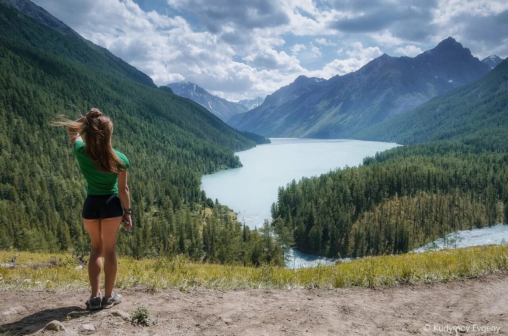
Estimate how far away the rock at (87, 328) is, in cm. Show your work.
Edge pixels: (79, 328), (95, 328)
Physical span ≈ 32.4 cm
Span in pixels = 95 - 79 = 16 px
Focal length ≈ 270 px
Depth = focal length × physical span / span in pixels = 270 × 32.4 / 16 = 546.8 cm
